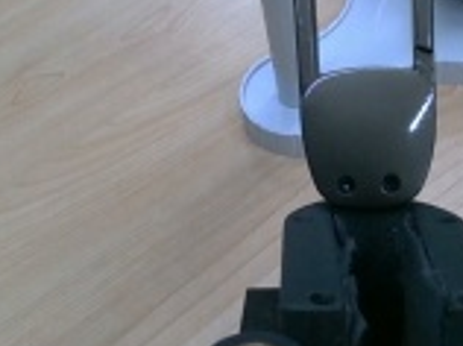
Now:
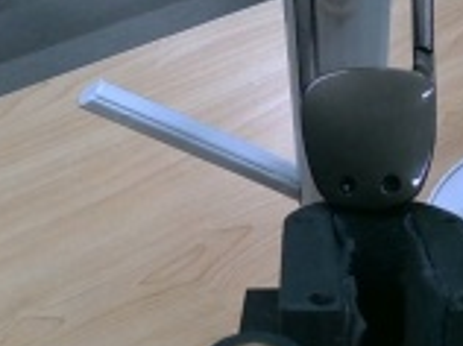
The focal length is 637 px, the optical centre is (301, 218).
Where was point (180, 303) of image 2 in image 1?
[162, 49]
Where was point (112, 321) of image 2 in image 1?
[110, 68]
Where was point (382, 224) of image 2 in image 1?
on the gripper
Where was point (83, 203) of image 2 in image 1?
out of view
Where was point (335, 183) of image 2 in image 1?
on the gripper
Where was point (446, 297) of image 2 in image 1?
on the gripper
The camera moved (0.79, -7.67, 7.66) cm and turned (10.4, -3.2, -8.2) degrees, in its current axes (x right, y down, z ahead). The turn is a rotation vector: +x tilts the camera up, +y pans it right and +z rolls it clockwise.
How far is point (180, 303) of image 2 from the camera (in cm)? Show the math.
Match in image 1: (162, 49)
Lens distortion: small
Corrected for the turn = (162, 49) rotated by (-10.4, 3.2, 8.2) degrees = (219, 154)
Disparity in y = 154 - 303 = -149 px
Pixels from centre = 154 - 218 = -64 px
Depth = (focal length · move down - pixels from centre · move ahead) / disparity = (637 · (-7.67) - (-64) · 7.66) / (-149) = (-4885.79 - (-490.24)) / (-149) = -4395.55 / (-149) = 29.5 cm
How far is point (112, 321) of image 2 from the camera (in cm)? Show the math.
Match in image 1: (110, 68)
Lens distortion: small
Corrected for the turn = (110, 68) rotated by (-10.4, 3.2, 8.2) degrees = (167, 165)
Disparity in y = 165 - 321 = -156 px
Pixels from centre = 165 - 218 = -53 px
Depth = (focal length · move down - pixels from centre · move ahead) / disparity = (637 · (-7.67) - (-53) · 7.66) / (-156) = (-4885.79 - (-405.98)) / (-156) = -4479.81 / (-156) = 28.7 cm
